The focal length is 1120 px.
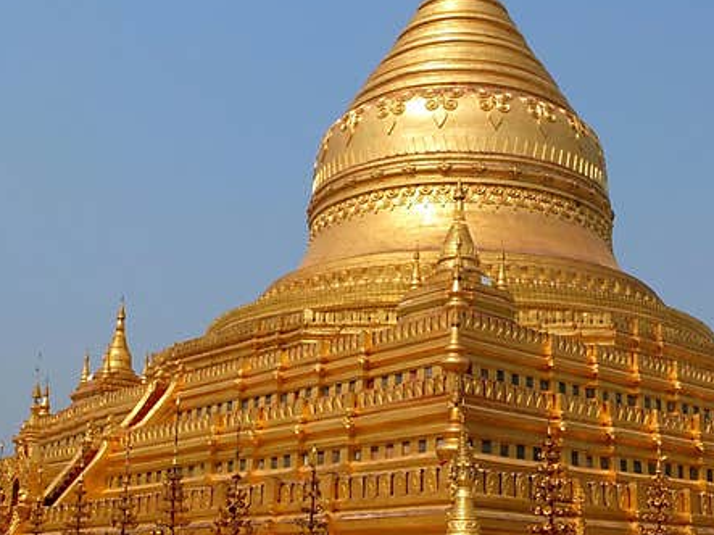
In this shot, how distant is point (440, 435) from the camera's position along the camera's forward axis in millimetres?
28620

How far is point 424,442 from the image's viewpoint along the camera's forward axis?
2937 cm

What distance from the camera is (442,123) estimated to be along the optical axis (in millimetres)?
46001

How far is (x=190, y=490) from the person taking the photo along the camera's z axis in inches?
1420

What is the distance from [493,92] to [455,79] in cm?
180

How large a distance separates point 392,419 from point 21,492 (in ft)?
60.9

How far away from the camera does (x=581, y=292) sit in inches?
1551

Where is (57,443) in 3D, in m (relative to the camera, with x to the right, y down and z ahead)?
(-12.50, 7.41, 47.63)

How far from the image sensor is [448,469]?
1078 inches

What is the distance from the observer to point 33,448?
48.6 m

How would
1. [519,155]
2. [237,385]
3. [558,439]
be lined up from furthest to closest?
[519,155]
[237,385]
[558,439]

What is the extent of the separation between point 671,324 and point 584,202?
7968mm

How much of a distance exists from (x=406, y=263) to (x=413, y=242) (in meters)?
1.85

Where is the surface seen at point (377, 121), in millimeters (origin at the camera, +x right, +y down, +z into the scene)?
(912, -6050, 47448)

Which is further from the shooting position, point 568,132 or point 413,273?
point 568,132

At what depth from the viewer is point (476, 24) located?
50.2 m

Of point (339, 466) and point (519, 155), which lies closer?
point (339, 466)

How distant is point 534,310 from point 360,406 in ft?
30.6

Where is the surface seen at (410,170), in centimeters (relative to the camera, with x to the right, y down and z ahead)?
(214, -387, 4507)

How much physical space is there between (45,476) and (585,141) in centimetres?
2618

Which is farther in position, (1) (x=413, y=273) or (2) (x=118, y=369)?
(2) (x=118, y=369)

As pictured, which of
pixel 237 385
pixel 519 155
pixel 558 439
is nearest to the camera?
pixel 558 439

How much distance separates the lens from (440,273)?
1370 inches
